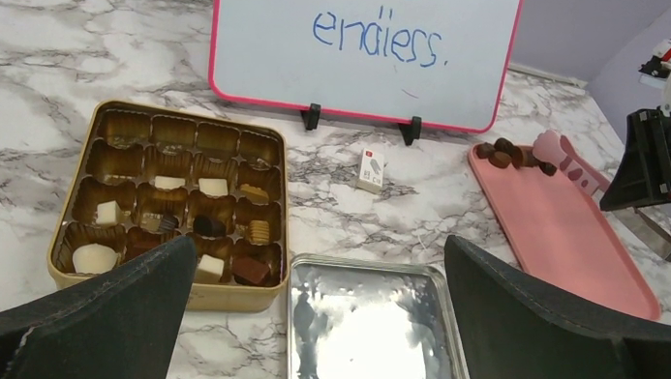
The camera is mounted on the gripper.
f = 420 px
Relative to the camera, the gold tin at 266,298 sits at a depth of 363 millimetres.
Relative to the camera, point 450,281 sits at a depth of 143 millimetres.
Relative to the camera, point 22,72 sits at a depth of 441 millimetres.
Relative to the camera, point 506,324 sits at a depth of 96 millimetres.
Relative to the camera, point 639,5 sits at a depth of 814 millimetres.
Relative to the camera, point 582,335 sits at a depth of 67 millimetres.
